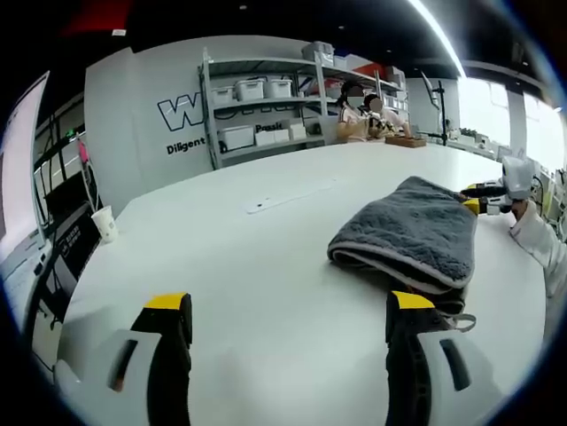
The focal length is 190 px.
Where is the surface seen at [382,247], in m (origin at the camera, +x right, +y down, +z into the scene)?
(0.093, 0.033, 0.164)

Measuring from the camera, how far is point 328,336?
13.7 cm

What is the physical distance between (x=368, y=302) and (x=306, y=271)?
0.09 meters

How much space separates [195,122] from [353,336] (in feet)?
8.76

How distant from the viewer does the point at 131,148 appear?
168.6cm

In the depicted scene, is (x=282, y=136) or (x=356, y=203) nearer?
(x=356, y=203)

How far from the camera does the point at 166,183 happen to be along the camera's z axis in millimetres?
2153

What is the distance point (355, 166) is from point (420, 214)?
447mm

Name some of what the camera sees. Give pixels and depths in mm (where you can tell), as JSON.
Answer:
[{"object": "folded grey towel", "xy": [412, 235]}, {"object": "paper cup", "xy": [104, 225]}, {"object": "bare white table", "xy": [257, 248], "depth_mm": 272}]

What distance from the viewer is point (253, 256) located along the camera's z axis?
255 mm

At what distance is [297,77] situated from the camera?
2.50m

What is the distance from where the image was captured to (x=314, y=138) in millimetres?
2407

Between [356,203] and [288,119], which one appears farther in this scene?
[288,119]

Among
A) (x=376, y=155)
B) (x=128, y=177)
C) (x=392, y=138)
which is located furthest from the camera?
(x=128, y=177)

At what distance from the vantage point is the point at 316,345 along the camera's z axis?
131 millimetres

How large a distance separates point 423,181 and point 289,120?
8.221ft

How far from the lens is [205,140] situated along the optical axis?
7.355 ft

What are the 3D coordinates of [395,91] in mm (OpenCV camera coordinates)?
(2888, -3211, 3588)
